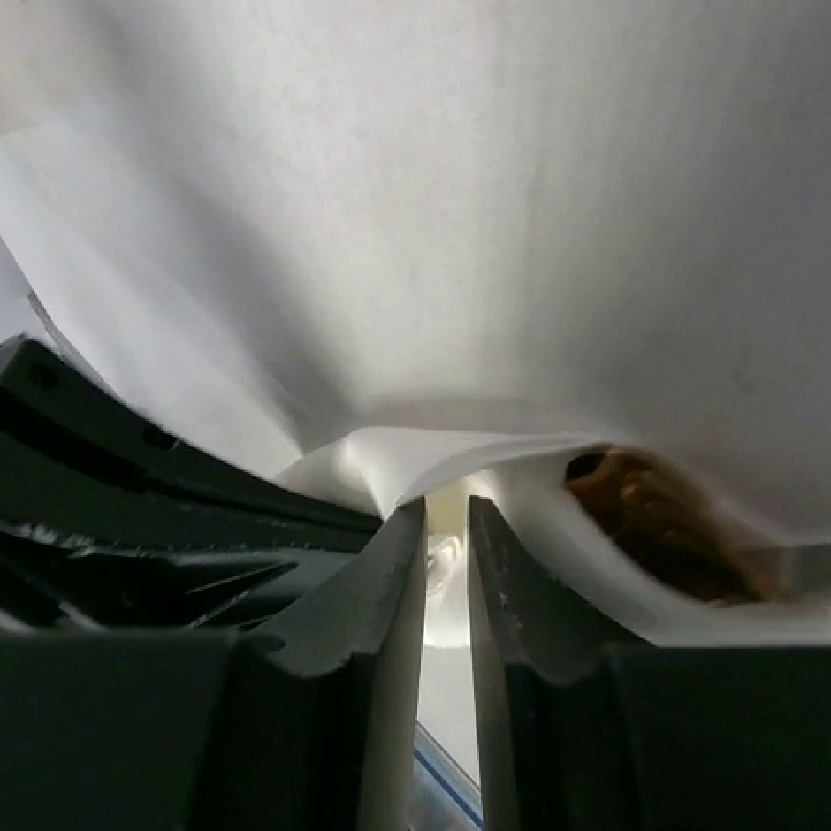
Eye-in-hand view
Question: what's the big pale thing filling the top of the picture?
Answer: a white, smooth sheet of material, like cloth or paper

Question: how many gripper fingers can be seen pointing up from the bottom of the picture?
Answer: two

Question: Range to the thing at 662,522?
Answer: 11.2 cm or so.

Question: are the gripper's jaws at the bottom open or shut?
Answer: they're slightly open, with a narrow gap between the tips.

Question: What's the span of the thing at 662,522 along its longest direction?
Answer: 3.4 cm.

